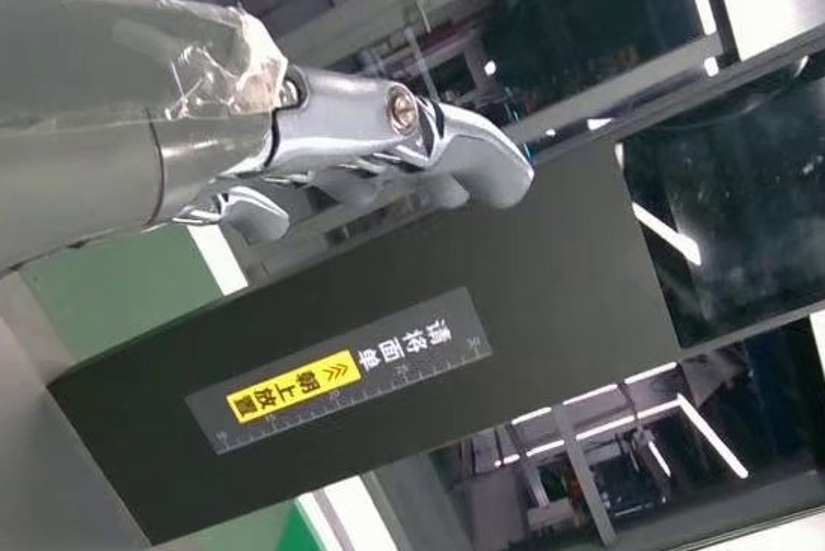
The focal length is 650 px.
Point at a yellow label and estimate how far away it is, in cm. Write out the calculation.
Location: (311, 381)
Edges: (232, 411), (357, 364)
Apparent span = √((357 - 232)² + (411 - 364)²) = 134 px
Actual span ≈ 9.3 cm
Depth = focal length × actual span / apparent span = 650 × 9.3 / 134 = 45.1 cm
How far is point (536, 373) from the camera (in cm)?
40.6
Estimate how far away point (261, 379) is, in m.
0.433
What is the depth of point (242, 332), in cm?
42.3
